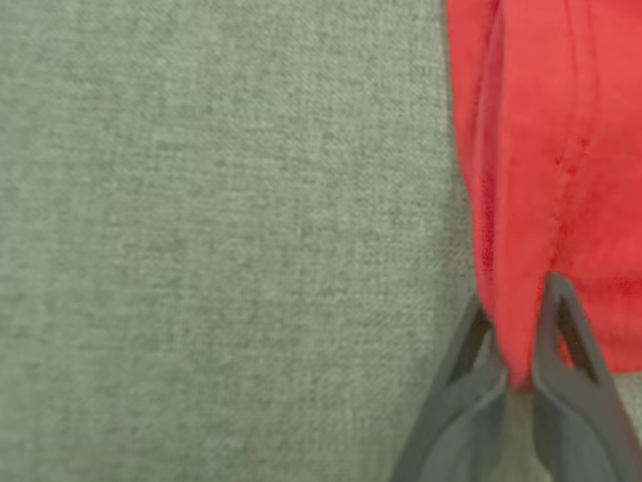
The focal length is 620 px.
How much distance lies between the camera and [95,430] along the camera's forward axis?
98mm

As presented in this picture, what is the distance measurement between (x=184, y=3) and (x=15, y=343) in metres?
0.063

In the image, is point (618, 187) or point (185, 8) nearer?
point (618, 187)

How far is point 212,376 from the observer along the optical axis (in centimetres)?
9.9

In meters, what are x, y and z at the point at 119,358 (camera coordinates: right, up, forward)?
(-0.028, -0.017, 0.101)

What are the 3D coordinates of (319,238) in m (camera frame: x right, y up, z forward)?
(0.000, 0.001, 0.105)

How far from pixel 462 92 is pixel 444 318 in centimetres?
4.3

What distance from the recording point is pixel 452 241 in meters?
0.103

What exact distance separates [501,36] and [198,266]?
0.215ft

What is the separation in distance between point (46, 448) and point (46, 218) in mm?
34

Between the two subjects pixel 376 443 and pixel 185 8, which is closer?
pixel 376 443

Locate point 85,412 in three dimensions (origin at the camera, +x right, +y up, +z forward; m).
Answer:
(-0.032, -0.024, 0.099)

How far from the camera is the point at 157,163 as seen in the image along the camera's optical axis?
0.110 m

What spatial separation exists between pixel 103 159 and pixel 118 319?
2.6 cm

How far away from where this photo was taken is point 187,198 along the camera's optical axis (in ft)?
0.353

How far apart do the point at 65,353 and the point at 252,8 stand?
66 mm

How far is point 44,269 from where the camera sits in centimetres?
10.5

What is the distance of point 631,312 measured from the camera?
0.096 m

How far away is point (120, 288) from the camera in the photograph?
10.4 centimetres

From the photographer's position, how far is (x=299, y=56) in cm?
11.6
